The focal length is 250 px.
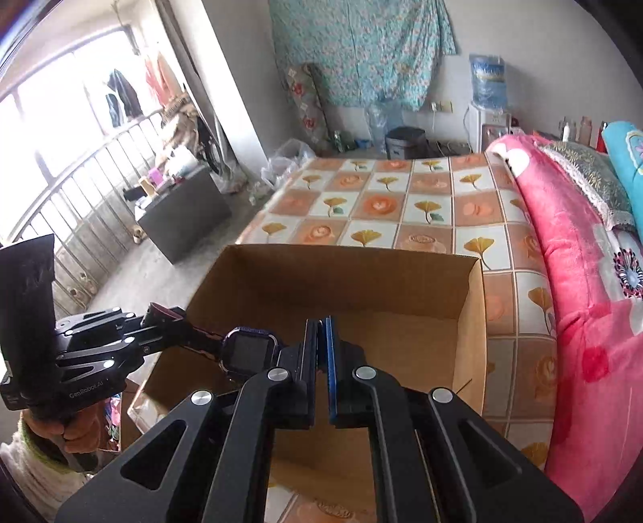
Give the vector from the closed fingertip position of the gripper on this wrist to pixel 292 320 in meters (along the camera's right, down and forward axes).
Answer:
(-0.039, 0.043, 0.222)

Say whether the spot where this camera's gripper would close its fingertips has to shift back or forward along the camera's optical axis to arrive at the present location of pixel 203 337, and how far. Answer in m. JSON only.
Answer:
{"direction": "forward", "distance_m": 0.027}

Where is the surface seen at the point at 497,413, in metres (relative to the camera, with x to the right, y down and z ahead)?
(0.193, 0.160, 0.178)

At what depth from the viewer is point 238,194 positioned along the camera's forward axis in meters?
1.827

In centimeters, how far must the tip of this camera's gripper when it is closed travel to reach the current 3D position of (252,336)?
6.0

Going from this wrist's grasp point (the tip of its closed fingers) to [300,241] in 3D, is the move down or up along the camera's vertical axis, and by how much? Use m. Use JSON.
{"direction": "up", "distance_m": 0.082}

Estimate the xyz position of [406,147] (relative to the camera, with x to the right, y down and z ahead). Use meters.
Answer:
(0.557, -0.753, 1.375)

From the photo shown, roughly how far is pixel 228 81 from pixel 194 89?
31.1 cm

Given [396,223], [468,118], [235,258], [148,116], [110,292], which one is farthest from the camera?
[148,116]

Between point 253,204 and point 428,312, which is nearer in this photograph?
point 428,312

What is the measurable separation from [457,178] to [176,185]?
1484 millimetres

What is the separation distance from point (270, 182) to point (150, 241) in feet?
4.097

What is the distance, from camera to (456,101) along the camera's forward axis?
1.315 m

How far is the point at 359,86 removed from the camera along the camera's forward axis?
150.5 cm

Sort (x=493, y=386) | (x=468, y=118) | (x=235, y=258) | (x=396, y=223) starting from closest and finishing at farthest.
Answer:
1. (x=493, y=386)
2. (x=235, y=258)
3. (x=396, y=223)
4. (x=468, y=118)

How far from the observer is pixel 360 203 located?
1.626ft

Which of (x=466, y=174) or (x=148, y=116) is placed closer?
(x=466, y=174)

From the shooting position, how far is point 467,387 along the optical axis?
0.555 ft

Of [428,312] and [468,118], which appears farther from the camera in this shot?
[468,118]

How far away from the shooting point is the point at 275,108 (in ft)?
5.268

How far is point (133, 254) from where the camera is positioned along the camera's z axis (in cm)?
183.6

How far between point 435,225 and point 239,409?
1.389ft

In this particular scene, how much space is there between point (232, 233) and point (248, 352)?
56.22 inches

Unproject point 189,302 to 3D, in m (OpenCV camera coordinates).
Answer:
(-0.152, 0.043, 0.261)

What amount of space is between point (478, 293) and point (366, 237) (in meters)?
0.251

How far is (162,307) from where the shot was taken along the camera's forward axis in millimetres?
153

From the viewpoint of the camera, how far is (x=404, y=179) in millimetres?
522
